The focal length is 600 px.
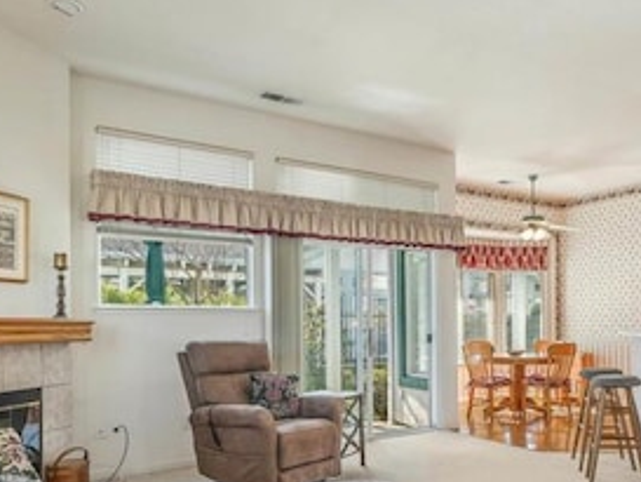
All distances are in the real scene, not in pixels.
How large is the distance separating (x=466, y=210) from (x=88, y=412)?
4795 millimetres

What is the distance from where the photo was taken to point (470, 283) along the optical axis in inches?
301

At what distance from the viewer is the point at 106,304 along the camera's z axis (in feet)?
15.8

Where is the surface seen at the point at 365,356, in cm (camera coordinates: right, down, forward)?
(48, 116, 591)

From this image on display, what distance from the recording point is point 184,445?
4.79m

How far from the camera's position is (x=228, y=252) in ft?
17.2

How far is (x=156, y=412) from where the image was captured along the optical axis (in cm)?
474

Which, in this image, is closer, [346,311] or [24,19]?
[24,19]

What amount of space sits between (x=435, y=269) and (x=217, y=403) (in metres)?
2.76

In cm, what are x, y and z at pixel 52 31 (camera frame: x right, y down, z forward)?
(-150, -119, 425)

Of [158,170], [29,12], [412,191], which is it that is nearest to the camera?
[29,12]

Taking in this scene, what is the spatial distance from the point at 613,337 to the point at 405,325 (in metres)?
2.93

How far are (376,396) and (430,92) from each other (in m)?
3.08

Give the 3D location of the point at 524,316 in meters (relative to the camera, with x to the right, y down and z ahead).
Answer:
(2.85, 1.04, 7.85)

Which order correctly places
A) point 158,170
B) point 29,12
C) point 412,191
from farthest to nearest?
point 412,191 > point 158,170 > point 29,12

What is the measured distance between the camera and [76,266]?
4.70 metres

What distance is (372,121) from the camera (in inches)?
214

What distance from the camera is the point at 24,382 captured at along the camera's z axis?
4047mm

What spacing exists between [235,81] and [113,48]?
78 cm

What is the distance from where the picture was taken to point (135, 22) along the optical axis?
158 inches

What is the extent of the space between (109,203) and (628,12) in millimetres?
3572

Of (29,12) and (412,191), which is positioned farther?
(412,191)

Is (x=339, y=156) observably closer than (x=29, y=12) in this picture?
No
